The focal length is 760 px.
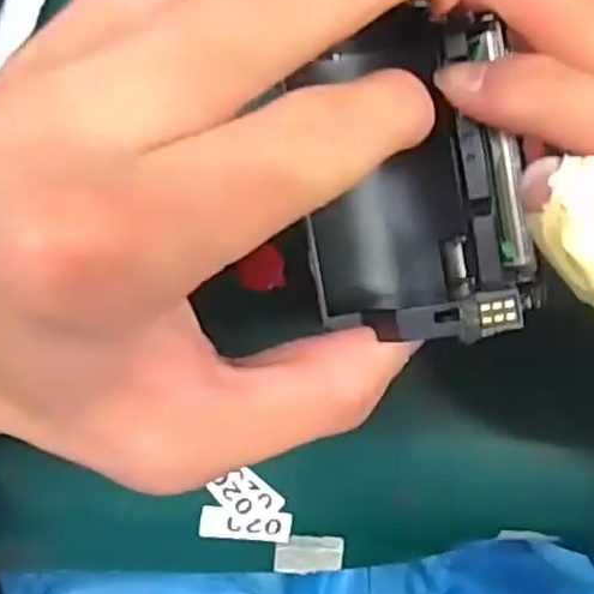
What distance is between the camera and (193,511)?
0.27 m

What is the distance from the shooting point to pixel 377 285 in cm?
17.2

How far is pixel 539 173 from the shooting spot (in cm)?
15.0

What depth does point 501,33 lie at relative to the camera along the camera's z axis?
0.16m

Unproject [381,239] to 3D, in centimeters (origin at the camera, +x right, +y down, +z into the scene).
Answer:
(2.0, -1.3, 17.2)

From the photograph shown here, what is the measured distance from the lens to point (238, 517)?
267 millimetres

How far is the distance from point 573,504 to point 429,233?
150 millimetres

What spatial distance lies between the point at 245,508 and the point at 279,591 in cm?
19.1

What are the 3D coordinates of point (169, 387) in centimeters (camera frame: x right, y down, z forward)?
(-2.2, 1.6, 14.2)

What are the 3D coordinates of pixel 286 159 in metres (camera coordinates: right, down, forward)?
(-0.001, -0.023, 0.127)

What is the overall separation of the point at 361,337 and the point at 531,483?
149 mm

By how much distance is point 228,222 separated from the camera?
0.12m

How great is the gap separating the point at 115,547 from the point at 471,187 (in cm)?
17.5

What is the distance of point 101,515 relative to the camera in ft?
0.87

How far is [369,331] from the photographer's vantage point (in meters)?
0.16

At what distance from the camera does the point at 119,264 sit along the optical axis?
11.4 cm
